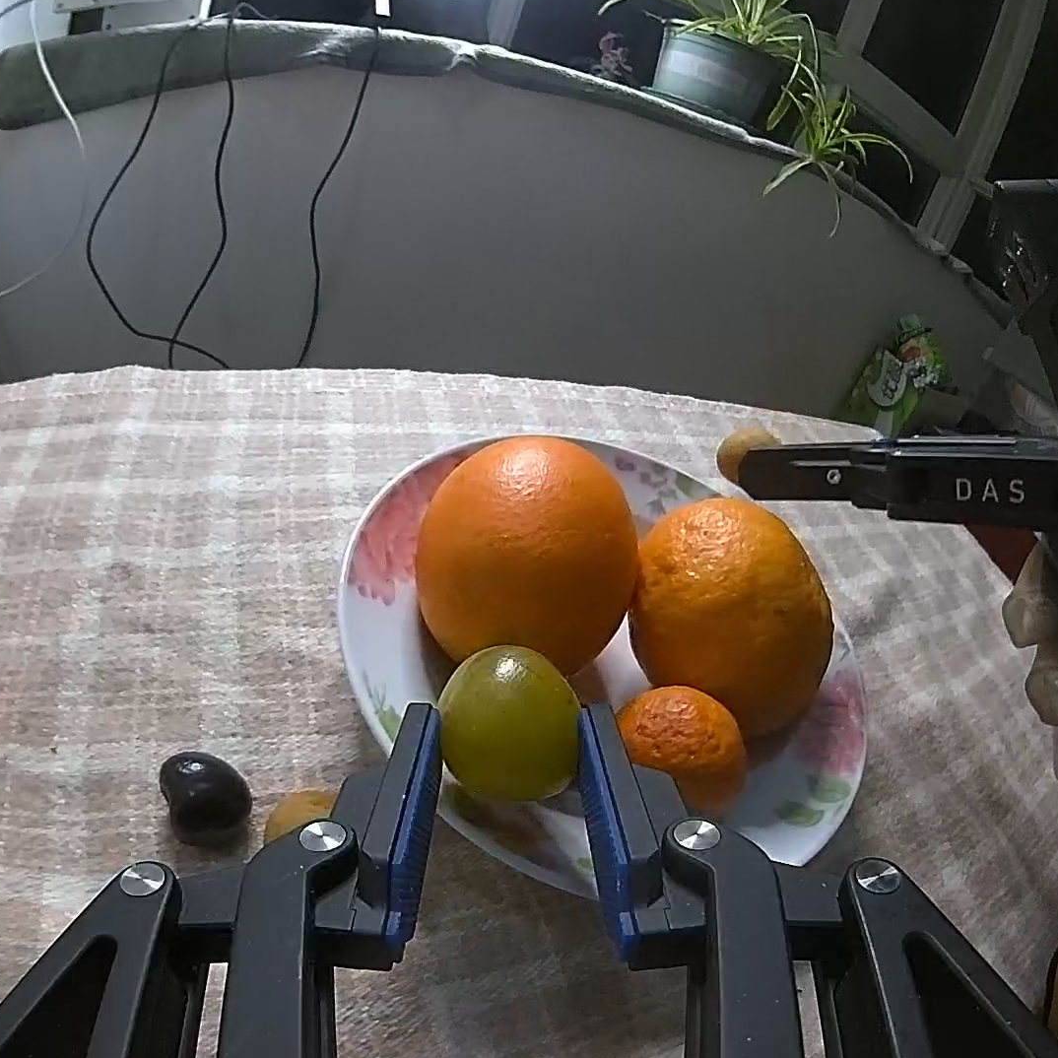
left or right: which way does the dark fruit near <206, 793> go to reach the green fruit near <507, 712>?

Right

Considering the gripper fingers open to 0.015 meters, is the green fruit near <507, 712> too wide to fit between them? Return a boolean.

True

